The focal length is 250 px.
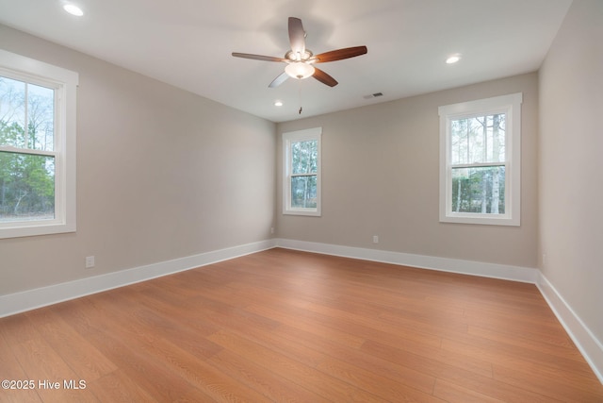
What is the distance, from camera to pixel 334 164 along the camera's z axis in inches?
199

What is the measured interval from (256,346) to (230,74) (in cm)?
327

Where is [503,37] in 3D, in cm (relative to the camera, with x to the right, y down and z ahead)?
(209, -169, 259)

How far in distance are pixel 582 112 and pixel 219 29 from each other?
3231 mm

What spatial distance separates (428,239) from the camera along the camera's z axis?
409cm

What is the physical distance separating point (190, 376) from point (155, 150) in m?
3.07

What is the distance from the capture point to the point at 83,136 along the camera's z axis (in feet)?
9.61

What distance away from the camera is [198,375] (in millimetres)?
1629

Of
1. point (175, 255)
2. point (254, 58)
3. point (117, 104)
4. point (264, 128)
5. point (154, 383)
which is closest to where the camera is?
point (154, 383)

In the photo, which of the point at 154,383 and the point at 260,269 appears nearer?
the point at 154,383

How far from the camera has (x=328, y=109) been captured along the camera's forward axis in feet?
16.2

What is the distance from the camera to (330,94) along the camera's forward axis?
4.15m

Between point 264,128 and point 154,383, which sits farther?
point 264,128

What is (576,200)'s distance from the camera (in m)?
2.07

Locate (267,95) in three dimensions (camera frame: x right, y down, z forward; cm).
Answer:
(-57, -175, 417)

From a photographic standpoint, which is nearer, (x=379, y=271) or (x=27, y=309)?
(x=27, y=309)

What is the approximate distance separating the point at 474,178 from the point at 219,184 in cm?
417

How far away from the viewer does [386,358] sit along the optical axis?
180 centimetres

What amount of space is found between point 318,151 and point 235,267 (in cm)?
280

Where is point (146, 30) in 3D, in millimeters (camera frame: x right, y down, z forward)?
(-1554, -1710, 2516)

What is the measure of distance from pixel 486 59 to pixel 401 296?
9.91 feet

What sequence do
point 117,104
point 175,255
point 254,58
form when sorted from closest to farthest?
point 254,58, point 117,104, point 175,255

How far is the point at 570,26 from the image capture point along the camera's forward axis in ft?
7.14
